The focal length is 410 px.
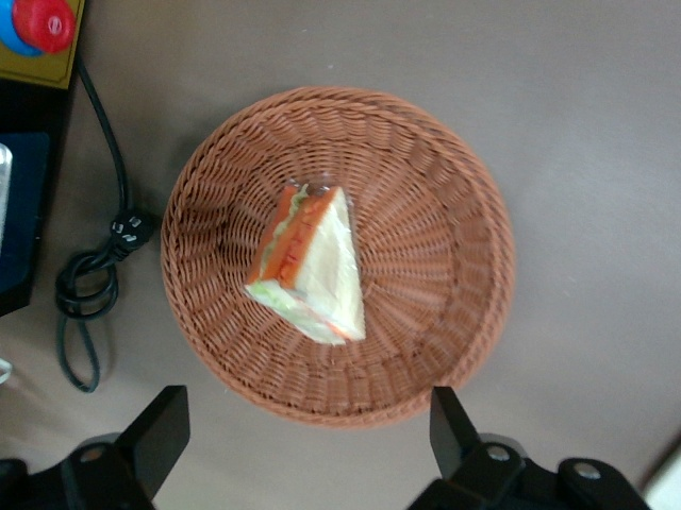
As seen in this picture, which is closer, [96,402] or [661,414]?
[661,414]

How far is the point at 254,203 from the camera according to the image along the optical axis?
371mm

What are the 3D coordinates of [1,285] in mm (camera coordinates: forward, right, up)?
(380, -317, -23)

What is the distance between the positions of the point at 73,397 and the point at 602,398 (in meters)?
0.572

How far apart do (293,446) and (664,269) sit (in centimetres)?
40.4

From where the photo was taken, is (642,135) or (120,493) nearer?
(120,493)

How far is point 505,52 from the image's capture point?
33.0 cm

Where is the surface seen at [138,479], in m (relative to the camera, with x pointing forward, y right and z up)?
(0.113, -0.056, -0.060)

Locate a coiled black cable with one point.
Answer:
(90, 286)

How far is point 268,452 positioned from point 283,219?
0.289 metres

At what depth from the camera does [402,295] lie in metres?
0.380

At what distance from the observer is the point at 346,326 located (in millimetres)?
339

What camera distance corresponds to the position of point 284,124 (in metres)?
0.326

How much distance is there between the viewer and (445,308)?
1.233 feet

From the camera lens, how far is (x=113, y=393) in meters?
0.468

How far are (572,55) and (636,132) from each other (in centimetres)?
8.2

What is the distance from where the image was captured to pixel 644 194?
1.135 feet

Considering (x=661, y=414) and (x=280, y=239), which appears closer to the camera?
(x=280, y=239)
